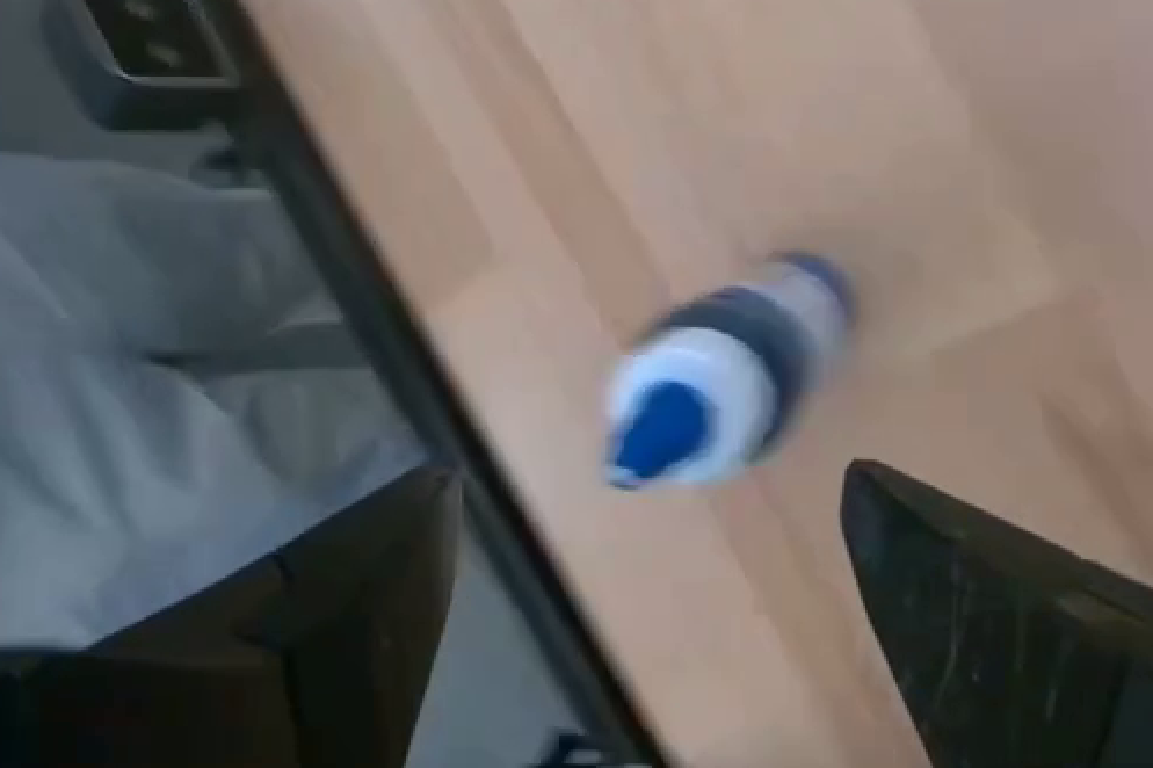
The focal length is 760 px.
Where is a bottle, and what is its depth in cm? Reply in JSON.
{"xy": [713, 384], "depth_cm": 12.7}
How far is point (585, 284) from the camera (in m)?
0.245
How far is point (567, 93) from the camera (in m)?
0.231
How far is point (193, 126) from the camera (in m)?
0.270
